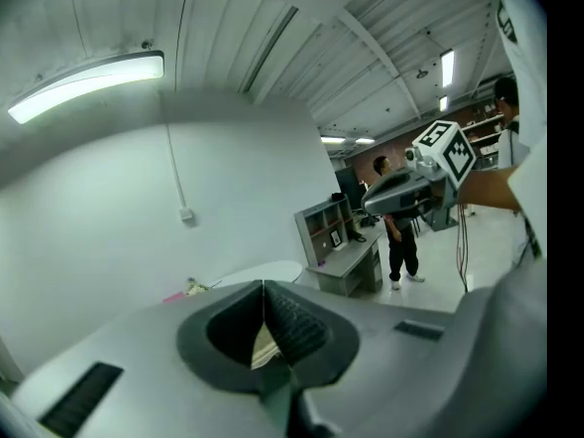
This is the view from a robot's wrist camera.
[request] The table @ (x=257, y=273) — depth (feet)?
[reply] The table @ (x=257, y=273) has a depth from the camera of 3.4 feet.
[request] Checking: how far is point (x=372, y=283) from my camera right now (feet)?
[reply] The distance between the lens and point (x=372, y=283) is 5.3 feet.
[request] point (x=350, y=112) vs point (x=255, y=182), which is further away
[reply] Comparing point (x=350, y=112) with point (x=255, y=182), the object at greater depth is point (x=350, y=112).
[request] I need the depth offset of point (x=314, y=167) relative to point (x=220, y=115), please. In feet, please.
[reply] The depth gap between point (x=220, y=115) and the farther point (x=314, y=167) is 1.9 feet.
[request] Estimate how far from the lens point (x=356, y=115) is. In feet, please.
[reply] The range from the camera to point (x=356, y=115) is 8.9 feet.
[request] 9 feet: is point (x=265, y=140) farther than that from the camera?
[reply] no
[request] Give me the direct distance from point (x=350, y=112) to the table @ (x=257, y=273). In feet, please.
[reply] The distance of point (x=350, y=112) from the table @ (x=257, y=273) is about 11.2 feet.
